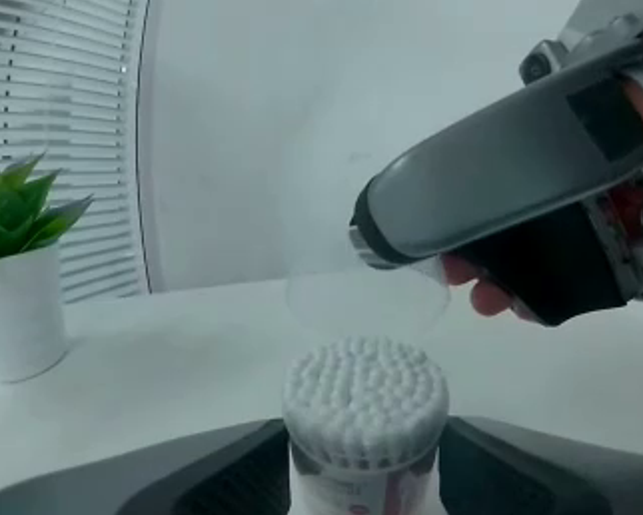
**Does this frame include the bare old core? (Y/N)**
N

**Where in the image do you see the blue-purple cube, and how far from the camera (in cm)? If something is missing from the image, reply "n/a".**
n/a

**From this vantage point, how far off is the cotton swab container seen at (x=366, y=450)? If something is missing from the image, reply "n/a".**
It's about 7.5 cm away.

